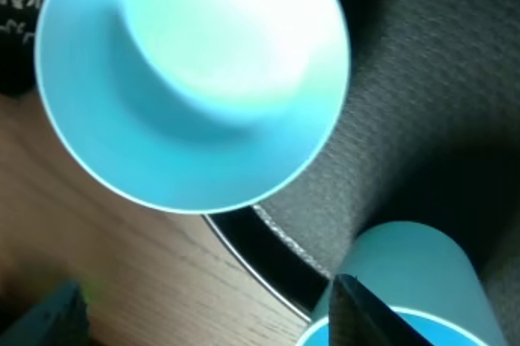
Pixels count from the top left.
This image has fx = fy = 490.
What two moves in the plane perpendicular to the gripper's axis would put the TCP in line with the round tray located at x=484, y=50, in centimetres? right by 11.0 / up by 2.3
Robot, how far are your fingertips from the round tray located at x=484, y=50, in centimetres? 16.5
